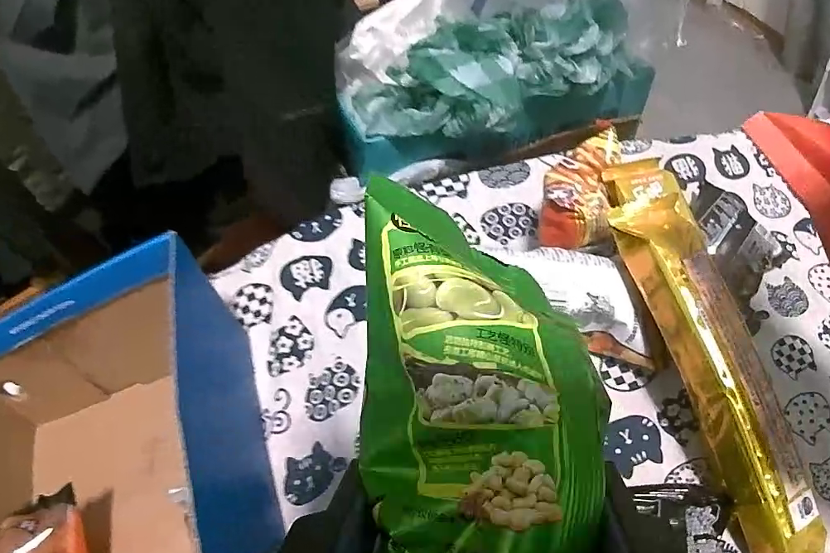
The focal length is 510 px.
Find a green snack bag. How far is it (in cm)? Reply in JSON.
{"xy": [484, 407], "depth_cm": 9.3}
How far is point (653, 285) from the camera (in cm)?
25.5
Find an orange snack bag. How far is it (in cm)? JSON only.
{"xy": [571, 220], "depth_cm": 27.9}
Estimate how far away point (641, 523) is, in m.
0.09
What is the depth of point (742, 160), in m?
0.39
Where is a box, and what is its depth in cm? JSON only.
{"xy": [116, 384], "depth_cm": 29.4}
